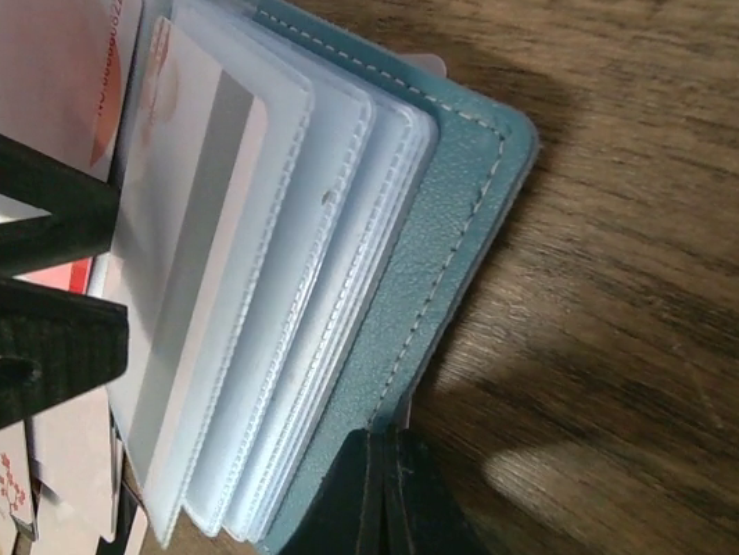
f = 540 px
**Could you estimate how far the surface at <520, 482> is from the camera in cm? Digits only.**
8.5

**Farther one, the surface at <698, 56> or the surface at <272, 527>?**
surface at <272, 527>

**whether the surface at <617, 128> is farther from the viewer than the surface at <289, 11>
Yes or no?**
No.

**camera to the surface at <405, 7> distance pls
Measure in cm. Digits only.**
8.6

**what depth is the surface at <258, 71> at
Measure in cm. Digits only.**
8.1

